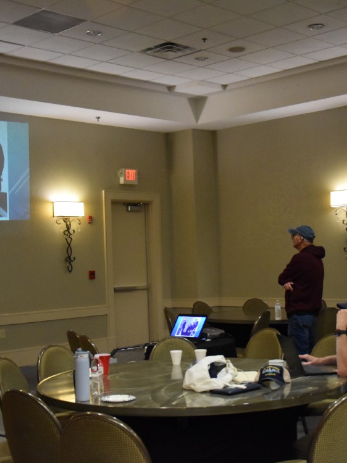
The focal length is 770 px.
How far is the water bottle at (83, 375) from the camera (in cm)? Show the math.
Opposite edges: (80, 349), (80, 402)
Actual span ~ 27.5 cm
Span in pixels = 402 - 349 = 53 px
Distance from the camera = focal length * actual span / span in pixels = 770 * 27.5 / 53 = 399.5 cm
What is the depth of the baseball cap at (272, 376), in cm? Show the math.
Opposite edges: (257, 379), (290, 379)
Actual span ~ 17.9 cm
Span in pixels = 290 - 257 = 33 px
Distance from the camera = focal length * actual span / span in pixels = 770 * 17.9 / 33 = 417.7 cm
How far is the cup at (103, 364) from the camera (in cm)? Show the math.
Opposite edges: (103, 353), (103, 375)
Actual span ~ 13.4 cm
Span in pixels = 375 - 353 = 22 px
Distance from the camera = focal length * actual span / span in pixels = 770 * 13.4 / 22 = 469.0 cm
